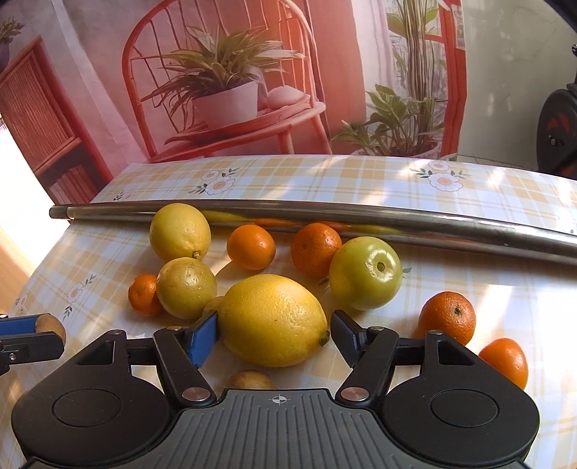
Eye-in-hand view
Width-wise, the big lemon at <271, 321> comes in at 52 millimeters.
The green apple appears at a camera distance of 150 millimeters.
The big lemon at <271, 321> and the green apple at <365, 272> are 65 millimeters apart.
The picture puts the big lemon at <271, 321> at a depth of 118 millimeters.
